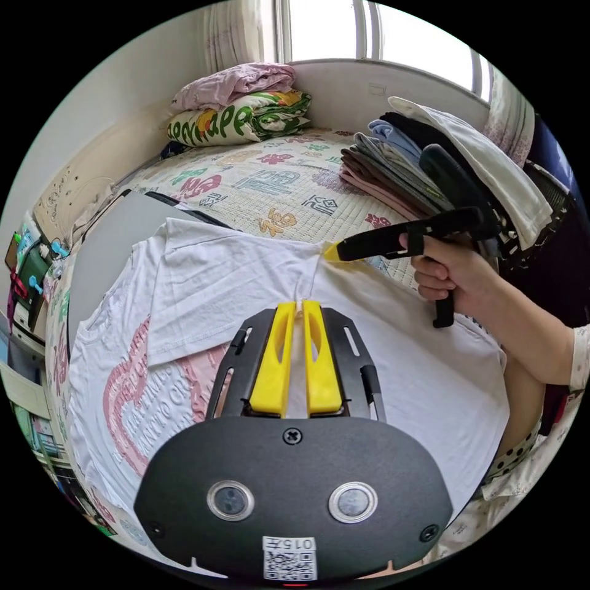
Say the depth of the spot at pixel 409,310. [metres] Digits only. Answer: 0.228
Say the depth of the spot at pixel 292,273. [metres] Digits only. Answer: 0.259
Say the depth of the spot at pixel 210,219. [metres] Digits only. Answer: 0.353
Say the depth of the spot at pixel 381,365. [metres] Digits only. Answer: 0.194
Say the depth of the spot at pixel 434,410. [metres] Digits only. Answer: 0.158
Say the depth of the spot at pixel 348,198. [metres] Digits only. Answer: 0.391
